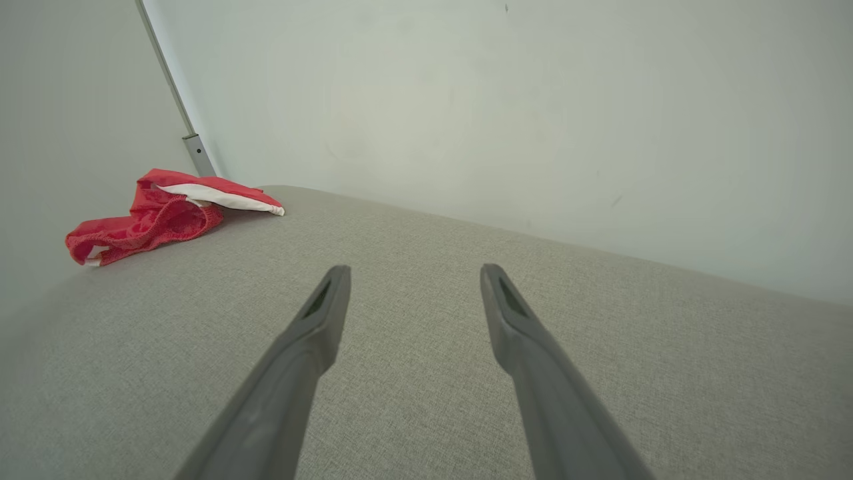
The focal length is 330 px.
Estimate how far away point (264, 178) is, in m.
0.883
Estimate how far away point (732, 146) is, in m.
0.358
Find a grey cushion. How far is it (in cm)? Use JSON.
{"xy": [666, 347], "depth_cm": 23.2}
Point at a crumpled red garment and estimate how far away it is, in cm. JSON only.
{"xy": [144, 219], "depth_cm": 42.2}
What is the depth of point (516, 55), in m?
0.430
